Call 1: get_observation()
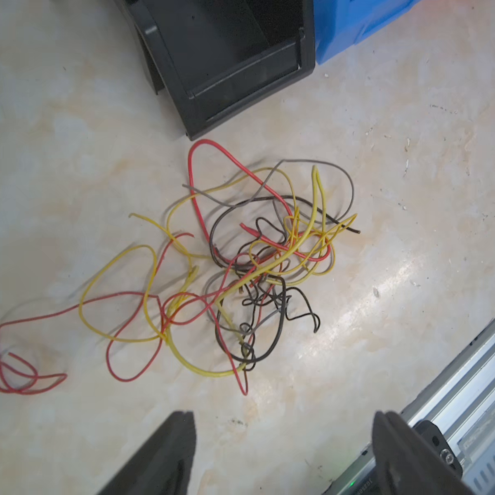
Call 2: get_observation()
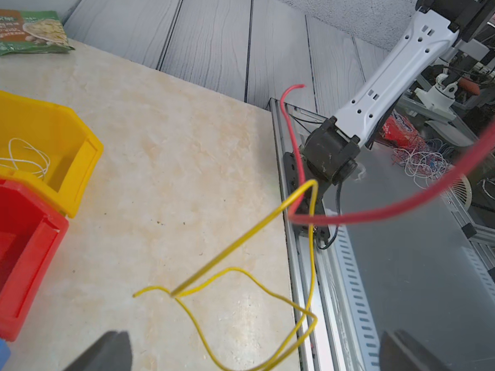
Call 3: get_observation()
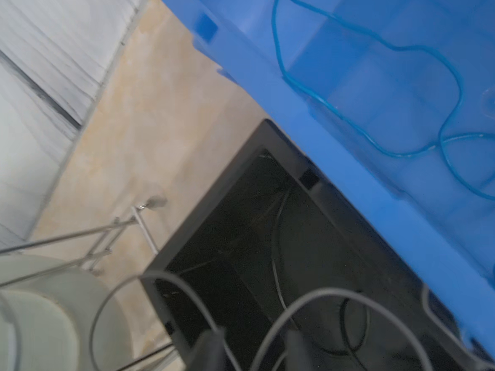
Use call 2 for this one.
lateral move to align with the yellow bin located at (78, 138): left by 22.7 centimetres
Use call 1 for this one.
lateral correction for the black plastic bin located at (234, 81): left
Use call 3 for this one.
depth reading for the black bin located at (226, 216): 16.7 centimetres
